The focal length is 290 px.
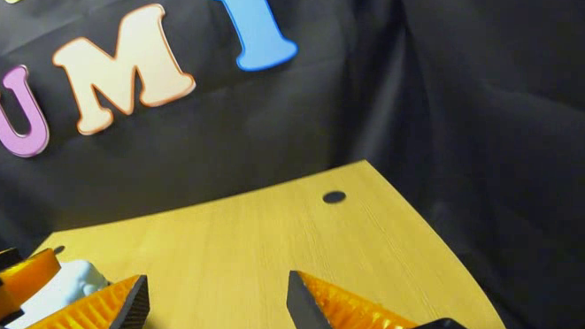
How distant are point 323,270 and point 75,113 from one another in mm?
803

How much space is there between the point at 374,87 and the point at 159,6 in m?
0.66

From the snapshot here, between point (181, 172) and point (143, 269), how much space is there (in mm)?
343

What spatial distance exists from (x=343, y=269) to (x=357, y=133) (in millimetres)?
482

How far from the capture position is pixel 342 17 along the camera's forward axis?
67.8 cm

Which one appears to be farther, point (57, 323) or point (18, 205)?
point (18, 205)

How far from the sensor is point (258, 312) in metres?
0.40

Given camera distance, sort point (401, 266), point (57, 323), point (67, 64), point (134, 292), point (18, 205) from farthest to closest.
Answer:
point (18, 205) → point (67, 64) → point (401, 266) → point (134, 292) → point (57, 323)

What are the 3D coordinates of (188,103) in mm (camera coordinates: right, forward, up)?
(-272, 711, 188)

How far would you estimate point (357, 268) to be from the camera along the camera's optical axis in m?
0.46

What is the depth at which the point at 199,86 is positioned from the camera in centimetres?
70.0

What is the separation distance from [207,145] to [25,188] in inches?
28.36

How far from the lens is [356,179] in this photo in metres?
0.74

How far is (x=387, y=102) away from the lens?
2.607 ft

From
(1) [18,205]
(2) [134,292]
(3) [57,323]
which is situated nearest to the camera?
(3) [57,323]

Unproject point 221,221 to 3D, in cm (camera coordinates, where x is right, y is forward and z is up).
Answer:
(-17.5, 69.0, -16.5)

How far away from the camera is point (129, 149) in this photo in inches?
28.32

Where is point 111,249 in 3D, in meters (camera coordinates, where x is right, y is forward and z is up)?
(-0.486, 0.639, -0.279)

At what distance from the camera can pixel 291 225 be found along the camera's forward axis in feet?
2.02

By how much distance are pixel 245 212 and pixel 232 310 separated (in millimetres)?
329

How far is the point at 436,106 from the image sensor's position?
30.94 inches

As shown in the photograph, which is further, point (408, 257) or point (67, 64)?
point (67, 64)

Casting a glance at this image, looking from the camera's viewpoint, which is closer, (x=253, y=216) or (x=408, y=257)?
(x=408, y=257)
